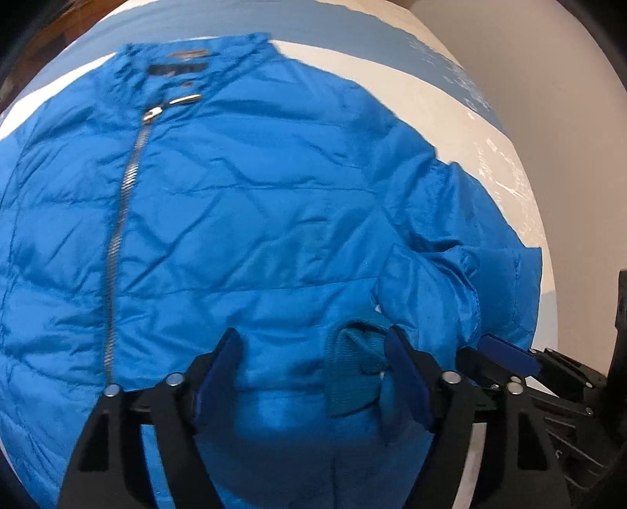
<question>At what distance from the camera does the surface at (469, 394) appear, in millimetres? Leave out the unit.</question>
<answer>64</answer>
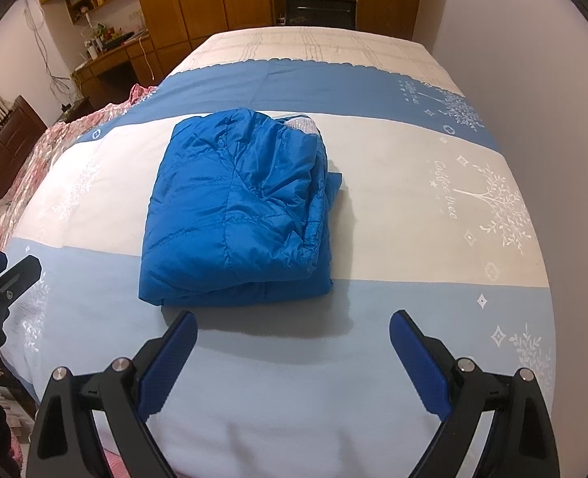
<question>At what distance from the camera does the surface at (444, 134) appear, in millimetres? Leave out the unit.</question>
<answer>450</answer>
